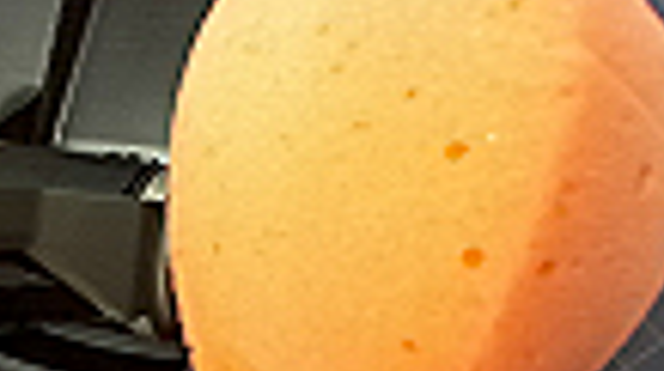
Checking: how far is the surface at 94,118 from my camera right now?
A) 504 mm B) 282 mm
A)
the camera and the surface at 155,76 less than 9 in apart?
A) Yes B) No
B)
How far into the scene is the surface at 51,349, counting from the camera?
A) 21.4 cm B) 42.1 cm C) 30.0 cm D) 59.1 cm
B)
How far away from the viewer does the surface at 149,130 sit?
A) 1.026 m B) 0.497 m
B)
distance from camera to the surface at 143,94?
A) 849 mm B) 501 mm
B)
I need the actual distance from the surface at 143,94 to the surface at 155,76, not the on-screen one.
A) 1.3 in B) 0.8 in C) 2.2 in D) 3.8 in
B)
